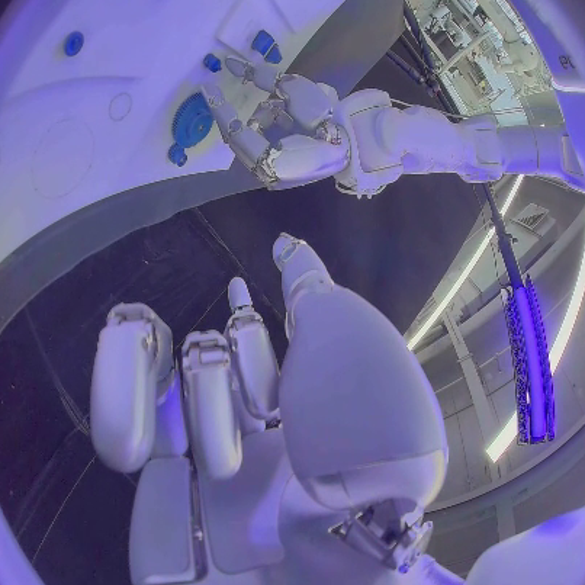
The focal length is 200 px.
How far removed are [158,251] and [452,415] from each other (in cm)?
295.8

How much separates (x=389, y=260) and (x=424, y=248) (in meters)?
0.213

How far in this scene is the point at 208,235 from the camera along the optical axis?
0.890m

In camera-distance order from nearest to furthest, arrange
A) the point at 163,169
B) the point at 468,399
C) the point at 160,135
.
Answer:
the point at 160,135, the point at 163,169, the point at 468,399

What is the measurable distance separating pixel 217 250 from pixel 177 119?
0.767m

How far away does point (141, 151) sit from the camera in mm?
169

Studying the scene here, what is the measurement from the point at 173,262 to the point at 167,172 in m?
0.597

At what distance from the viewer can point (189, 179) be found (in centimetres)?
29.1

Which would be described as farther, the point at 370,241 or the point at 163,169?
the point at 370,241

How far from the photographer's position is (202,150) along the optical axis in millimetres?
267

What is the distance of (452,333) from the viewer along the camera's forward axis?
1883 mm

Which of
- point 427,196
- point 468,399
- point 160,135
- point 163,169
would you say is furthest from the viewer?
point 468,399

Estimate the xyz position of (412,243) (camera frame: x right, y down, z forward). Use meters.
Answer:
(0.619, -0.213, 0.888)

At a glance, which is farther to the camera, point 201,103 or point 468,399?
point 468,399

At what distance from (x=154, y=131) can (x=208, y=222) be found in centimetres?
79.7

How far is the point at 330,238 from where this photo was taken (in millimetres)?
893

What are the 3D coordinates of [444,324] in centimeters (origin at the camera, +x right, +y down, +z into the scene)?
(200.0, 30.6, 208.3)

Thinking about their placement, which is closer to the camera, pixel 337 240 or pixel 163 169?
pixel 163 169

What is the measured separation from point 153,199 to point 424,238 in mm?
1104

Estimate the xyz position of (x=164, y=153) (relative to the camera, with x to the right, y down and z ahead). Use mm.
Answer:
(-167, -149, 204)

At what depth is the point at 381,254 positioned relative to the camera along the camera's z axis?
91.9 cm

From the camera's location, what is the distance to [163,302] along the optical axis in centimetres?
67.5

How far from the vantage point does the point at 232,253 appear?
96.6cm
